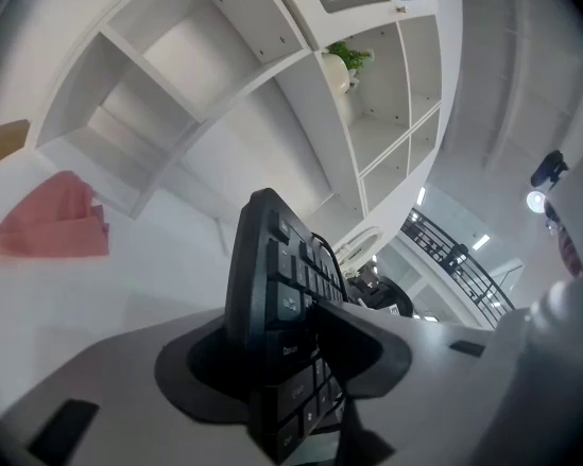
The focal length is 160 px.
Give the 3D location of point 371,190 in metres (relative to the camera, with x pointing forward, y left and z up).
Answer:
(0.732, -0.393, 0.207)

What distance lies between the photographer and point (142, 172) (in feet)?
0.705

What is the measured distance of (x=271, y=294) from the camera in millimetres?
86

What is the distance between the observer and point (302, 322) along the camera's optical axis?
9.8cm

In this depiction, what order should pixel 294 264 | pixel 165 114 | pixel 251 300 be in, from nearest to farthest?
pixel 251 300 < pixel 294 264 < pixel 165 114

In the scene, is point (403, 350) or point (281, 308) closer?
point (403, 350)

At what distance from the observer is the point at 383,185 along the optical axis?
71.6 cm

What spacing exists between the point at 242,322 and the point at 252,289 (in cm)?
1.7

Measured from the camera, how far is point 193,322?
0.253ft

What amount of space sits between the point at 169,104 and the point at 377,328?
15.69 inches

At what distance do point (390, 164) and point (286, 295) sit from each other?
2.984 feet

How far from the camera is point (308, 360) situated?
0.093 metres

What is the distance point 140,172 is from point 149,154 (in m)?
0.037

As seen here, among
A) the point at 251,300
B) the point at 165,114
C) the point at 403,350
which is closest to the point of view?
the point at 403,350

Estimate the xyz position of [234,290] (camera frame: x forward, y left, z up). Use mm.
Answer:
(81, 31, -31)

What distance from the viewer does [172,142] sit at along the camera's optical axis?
21.4cm

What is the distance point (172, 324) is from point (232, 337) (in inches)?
1.46

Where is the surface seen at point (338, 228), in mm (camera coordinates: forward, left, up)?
(747, -222, 19)

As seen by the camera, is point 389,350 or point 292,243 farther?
point 292,243

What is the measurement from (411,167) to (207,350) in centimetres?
98.2

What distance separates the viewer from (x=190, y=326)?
0.072 meters

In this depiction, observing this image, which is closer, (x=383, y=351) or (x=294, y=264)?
(x=383, y=351)

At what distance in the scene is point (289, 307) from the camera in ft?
0.299
